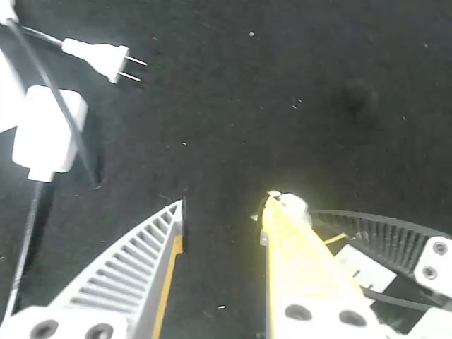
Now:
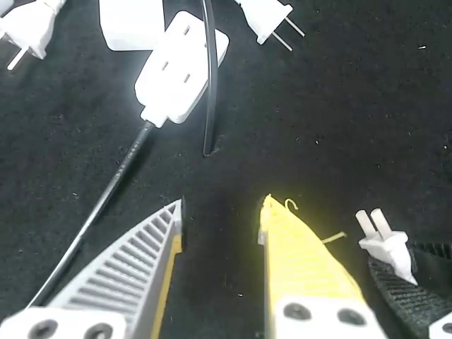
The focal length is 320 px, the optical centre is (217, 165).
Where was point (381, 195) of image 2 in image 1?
[253, 165]
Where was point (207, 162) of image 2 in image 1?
[100, 193]
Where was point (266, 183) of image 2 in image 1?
[154, 191]
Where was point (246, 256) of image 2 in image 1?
hidden
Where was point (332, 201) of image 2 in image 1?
[215, 185]
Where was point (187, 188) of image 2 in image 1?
[91, 219]
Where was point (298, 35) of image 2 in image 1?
[141, 66]
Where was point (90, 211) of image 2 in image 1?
[17, 267]
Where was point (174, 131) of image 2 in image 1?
[66, 178]
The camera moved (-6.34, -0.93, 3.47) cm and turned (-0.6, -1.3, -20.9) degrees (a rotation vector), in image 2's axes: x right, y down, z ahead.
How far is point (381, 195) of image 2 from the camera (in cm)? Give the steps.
Same point in image 1: (253, 165)
Lens distortion: small
With the camera's turn undone = (253, 165) rotated by (0.6, 1.3, 20.9) degrees = (258, 176)
Parallax in x = 258 - 381 = -123 px
Pixels from centre = 258 - 217 = 41 px
Depth = (focal length · move right - pixels from centre · move ahead) / parallax = (320 · (-6.34) - 41 · 3.47) / (-123) = (-2028.8 - 142.27) / (-123) = -2171.07 / (-123) = 17.7 cm
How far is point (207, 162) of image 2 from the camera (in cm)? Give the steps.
Same point in image 1: (100, 193)
Lens distortion: small
With the camera's turn undone = (100, 193) rotated by (0.6, 1.3, 20.9) degrees = (106, 148)
Parallax in x = 106 - 207 = -101 px
Pixels from centre = 106 - 217 = -111 px
Depth = (focal length · move right - pixels from centre · move ahead) / parallax = (320 · (-6.34) - (-111) · 3.47) / (-101) = (-2028.8 - (-385.17)) / (-101) = -1643.63 / (-101) = 16.3 cm
